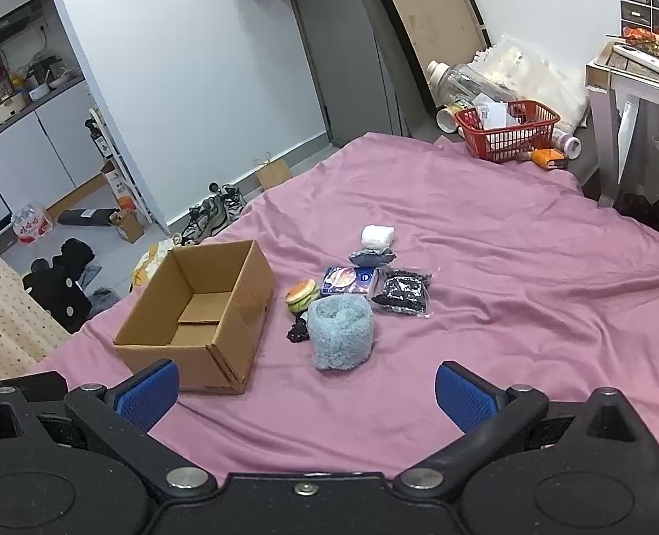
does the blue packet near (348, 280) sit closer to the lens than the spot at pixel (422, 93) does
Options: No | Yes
Yes

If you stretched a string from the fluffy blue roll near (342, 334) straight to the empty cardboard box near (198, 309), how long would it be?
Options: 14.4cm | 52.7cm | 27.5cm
27.5cm

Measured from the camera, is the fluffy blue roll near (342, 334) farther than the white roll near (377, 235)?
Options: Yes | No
No

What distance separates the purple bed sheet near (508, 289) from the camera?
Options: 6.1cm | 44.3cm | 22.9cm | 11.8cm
44.3cm

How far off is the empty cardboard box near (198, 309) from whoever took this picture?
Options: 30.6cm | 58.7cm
58.7cm

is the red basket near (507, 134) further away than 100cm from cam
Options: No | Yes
No

